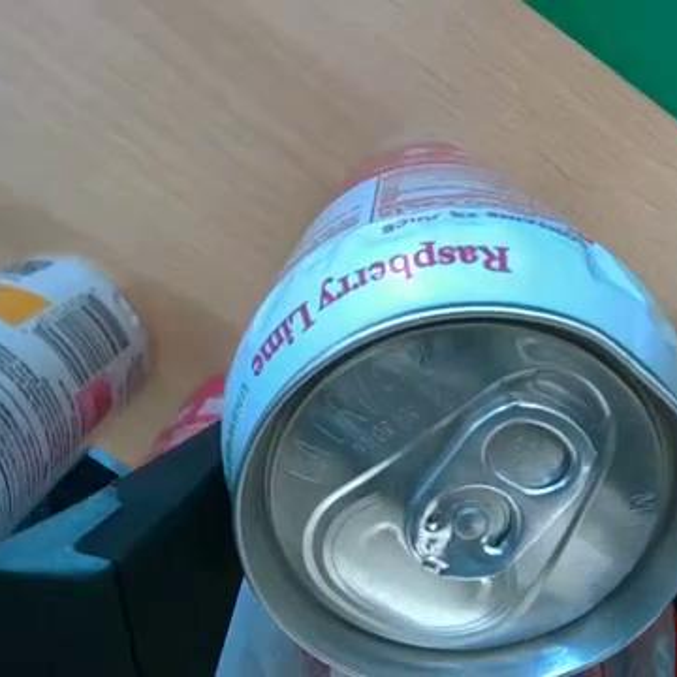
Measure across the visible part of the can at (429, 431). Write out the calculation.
Physical size ≈ 6.3 cm
Edge pixels: (257, 312), (670, 598)
Size in the image = √((670 - 257)² + (598 - 312)²) = 502 px
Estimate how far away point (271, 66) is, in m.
0.170
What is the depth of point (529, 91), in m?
0.170
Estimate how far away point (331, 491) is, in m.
0.071
